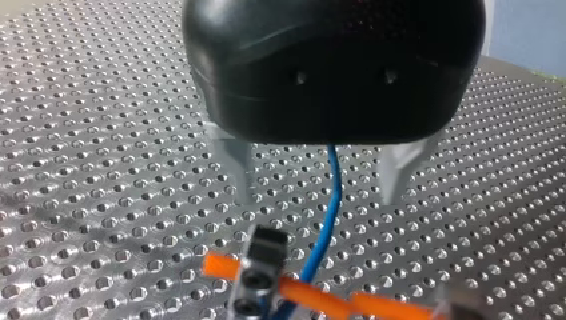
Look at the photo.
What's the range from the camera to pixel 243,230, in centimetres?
27.6 centimetres
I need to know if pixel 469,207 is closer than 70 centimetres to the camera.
yes
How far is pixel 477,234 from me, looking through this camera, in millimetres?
321 millimetres
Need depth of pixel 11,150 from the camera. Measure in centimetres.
29.2 centimetres
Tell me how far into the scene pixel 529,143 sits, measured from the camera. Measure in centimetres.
45.2 centimetres
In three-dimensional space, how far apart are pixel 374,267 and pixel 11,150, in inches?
10.7 inches
